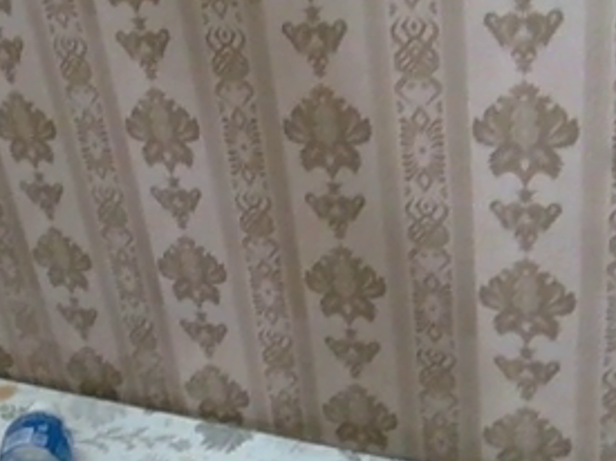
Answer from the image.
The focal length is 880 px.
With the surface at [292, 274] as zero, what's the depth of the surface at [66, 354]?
150mm.
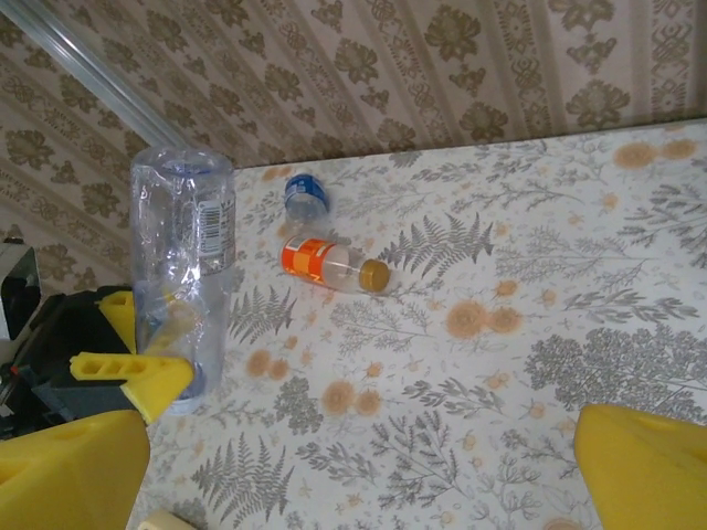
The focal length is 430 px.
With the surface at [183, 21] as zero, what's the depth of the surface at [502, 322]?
-178mm.
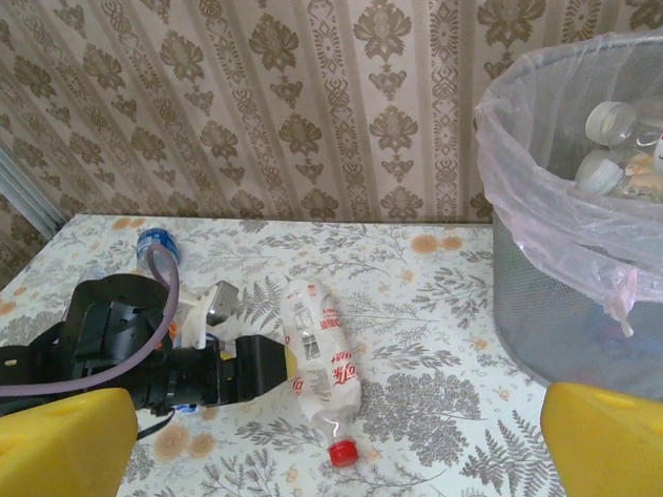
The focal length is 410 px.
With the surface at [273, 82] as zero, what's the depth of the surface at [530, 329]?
-165mm.
